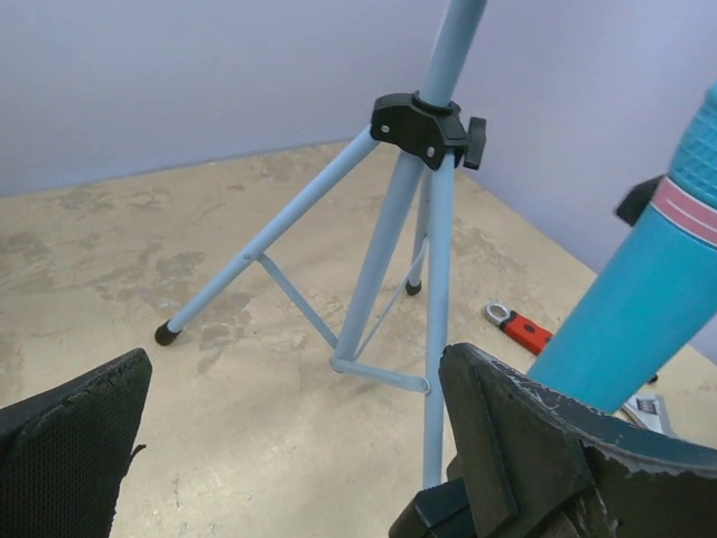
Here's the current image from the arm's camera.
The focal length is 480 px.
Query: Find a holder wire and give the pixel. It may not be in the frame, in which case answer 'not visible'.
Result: not visible
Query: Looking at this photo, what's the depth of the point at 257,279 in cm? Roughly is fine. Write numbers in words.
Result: Fifty-five centimetres
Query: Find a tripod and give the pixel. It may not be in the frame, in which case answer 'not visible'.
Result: 385,244
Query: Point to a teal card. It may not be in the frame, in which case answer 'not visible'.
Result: not visible
